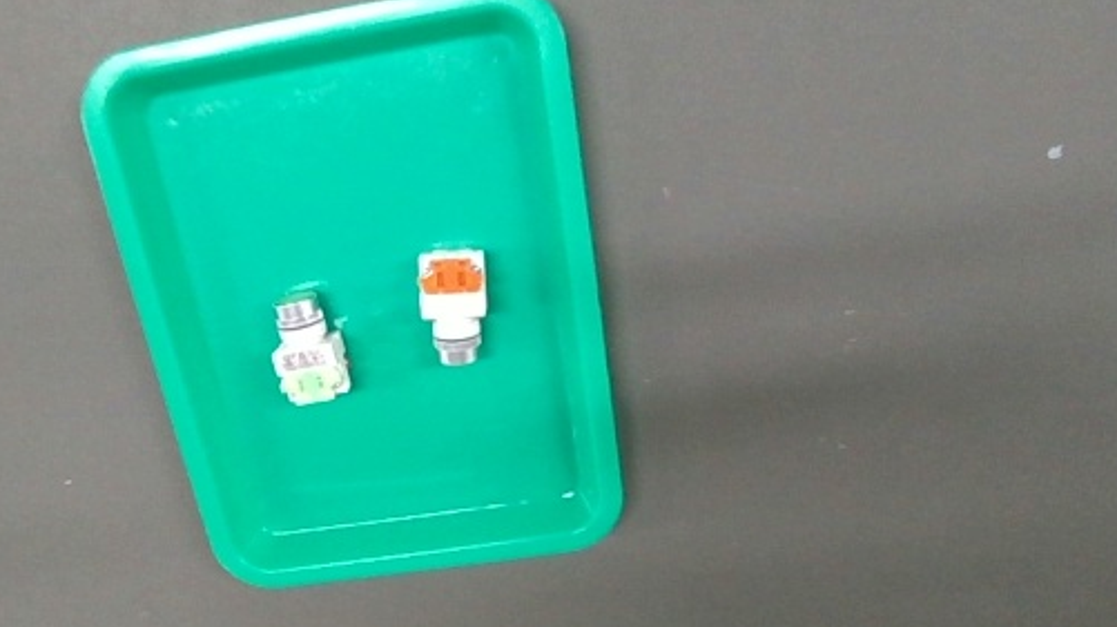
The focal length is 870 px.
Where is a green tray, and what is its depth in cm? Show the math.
Pixel: (420, 139)
Opposite edges: (312, 16), (417, 570)
Size in the image = √((417 − 312)² + (570 − 16)²) = 564 px
Physical size ≈ 33.0 cm
Depth = focal length × physical size / size in the image = 870 × 33.0 / 564 = 50.9 cm
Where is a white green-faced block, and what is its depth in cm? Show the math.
Pixel: (311, 358)
Opposite edges: (296, 296), (320, 403)
Size in the image = √((320 − 296)² + (403 − 296)²) = 110 px
Physical size ≈ 6.4 cm
Depth = focal length × physical size / size in the image = 870 × 6.4 / 110 = 50.6 cm
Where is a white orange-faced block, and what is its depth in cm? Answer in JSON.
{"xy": [451, 295], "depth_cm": 48.8}
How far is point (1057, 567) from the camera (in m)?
0.56
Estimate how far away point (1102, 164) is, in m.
0.48
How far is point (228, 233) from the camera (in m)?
0.51
